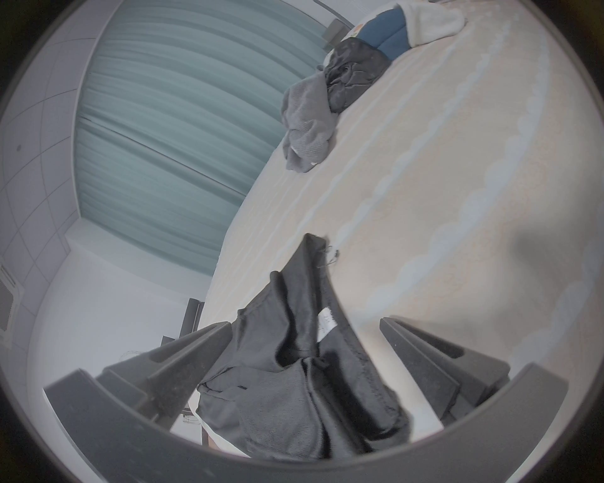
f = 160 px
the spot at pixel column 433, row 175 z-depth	0.095 m
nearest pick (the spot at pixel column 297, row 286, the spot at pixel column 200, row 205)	the spot at pixel column 297, row 286
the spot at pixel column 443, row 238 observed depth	0.079 m
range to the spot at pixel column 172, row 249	1.915 m
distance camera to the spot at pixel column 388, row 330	0.075 m
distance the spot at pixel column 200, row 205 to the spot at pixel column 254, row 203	1.246 m
